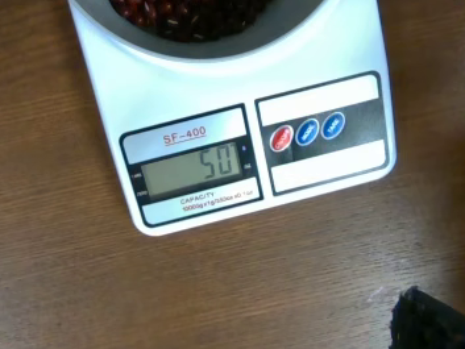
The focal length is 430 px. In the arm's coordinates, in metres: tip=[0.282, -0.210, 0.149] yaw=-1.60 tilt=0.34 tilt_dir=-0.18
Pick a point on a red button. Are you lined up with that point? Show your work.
Red button: pixel (283, 136)
Going straight down, the gripper lands at: (185, 189)
Gap right in the image ≈ 0.053 m
Gap up in the image ≈ 0.031 m
Image right, in the arm's axes = (cos(yaw), sin(yaw)) = (cos(-1.60), sin(-1.60)) = (-0.029, -1.000)
Image up, in the arm's axes = (-sin(yaw), cos(yaw)) = (1.000, -0.029)
Move = gap right * image right + gap up * image up = 0.053 * (-0.029, -1.000) + 0.031 * (1.000, -0.029) = (0.029, -0.054) m
Target = tip + move = (0.282, -0.210) + (0.029, -0.054) = (0.311, -0.264) m
Distance to move = sqrt(0.029^2 + (-0.054)^2) = 0.061 m
Lined up (within 0.02 m)? 0.061 >= 0.02, so no
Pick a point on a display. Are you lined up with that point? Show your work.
Display: pixel (210, 165)
Going straight down, the gripper lands at: (185, 189)
Gap right in the image ≈ 0.014 m
Gap up in the image ≈ 0.014 m
Image right, in the arm's axes = (cos(yaw), sin(yaw)) = (cos(-1.60), sin(-1.60)) = (-0.029, -1.000)
Image up, in the arm's axes = (-sin(yaw), cos(yaw)) = (1.000, -0.029)
Move = gap right * image right + gap up * image up = 0.014 * (-0.029, -1.000) + 0.014 * (1.000, -0.029) = (0.014, -0.014) m
Target = tip + move = (0.282, -0.210) + (0.014, -0.014) = (0.296, -0.224) m
Distance to move = sqrt(0.014^2 + (-0.014)^2) = 0.01980 m
Lined up (within 0.02 m)? 0.01980 < 0.02, so yes
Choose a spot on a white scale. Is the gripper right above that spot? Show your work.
White scale: pixel (250, 140)
Going straight down, the gripper lands at: (185, 189)
Gap right in the image ≈ 0.035 m
Gap up in the image ≈ 0.028 m
Image right, in the arm's axes = (cos(yaw), sin(yaw)) = (cos(-1.60), sin(-1.60)) = (-0.029, -1.000)
Image up, in the arm's axes = (-sin(yaw), cos(yaw)) = (1.000, -0.029)
Move = gap right * image right + gap up * image up = 0.035 * (-0.029, -1.000) + 0.028 * (1.000, -0.029) = (0.027, -0.036) m
Target = tip + move = (0.282, -0.210) + (0.027, -0.036) = (0.309, -0.246) m
Distance to move = sqrt(0.027^2 + (-0.036)^2) = 0.045 m
Lined up (within 0.02 m)? 0.045 >= 0.02, so no
